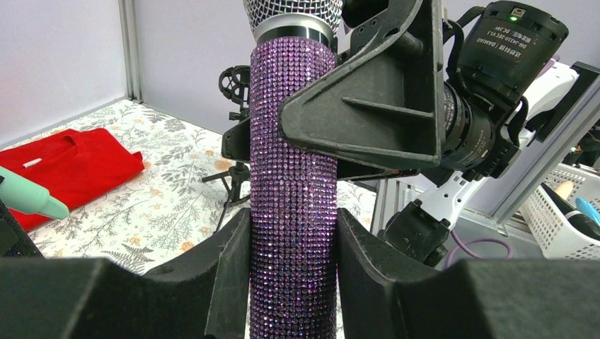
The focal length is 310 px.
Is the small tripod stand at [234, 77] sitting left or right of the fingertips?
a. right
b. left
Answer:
b
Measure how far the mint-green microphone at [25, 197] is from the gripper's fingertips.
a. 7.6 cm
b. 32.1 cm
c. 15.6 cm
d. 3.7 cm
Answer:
b
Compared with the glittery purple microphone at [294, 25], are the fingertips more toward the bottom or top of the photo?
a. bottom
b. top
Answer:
a
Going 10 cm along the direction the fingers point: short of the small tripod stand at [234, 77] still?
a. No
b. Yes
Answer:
b
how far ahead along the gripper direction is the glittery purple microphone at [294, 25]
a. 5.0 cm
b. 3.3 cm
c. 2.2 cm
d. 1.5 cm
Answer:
a
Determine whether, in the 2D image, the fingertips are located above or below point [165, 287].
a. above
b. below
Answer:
a
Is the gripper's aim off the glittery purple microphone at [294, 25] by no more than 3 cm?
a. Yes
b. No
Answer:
b
